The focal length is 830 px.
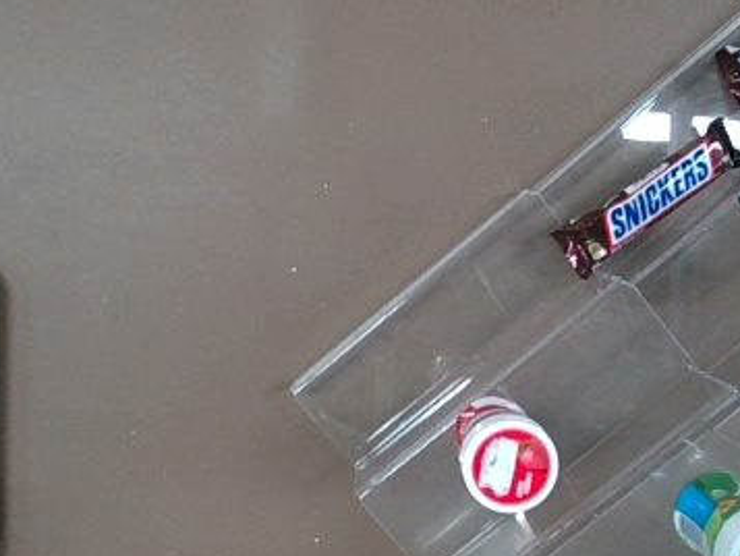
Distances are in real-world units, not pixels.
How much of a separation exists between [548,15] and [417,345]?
0.25 meters

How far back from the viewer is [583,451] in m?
0.60

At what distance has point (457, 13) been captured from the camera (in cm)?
59.5

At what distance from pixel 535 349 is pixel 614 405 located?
0.242 ft

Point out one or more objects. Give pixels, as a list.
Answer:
- clear stand (593, 372)

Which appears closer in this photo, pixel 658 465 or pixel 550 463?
pixel 550 463

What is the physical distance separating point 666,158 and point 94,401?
1.480 ft

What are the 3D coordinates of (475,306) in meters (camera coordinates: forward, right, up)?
(0.600, 0.077, -0.021)

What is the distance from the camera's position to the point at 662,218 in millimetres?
550

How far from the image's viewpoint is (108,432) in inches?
24.37

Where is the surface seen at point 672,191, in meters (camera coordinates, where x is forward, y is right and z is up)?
(0.515, 0.188, 0.053)

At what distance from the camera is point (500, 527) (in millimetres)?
548

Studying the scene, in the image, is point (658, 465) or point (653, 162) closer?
point (658, 465)

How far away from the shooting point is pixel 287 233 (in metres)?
0.61

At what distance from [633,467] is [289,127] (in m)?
0.34

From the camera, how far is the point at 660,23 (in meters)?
0.59

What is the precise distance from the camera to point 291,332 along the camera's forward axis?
0.61m

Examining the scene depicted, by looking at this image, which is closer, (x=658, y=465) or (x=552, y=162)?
(x=658, y=465)
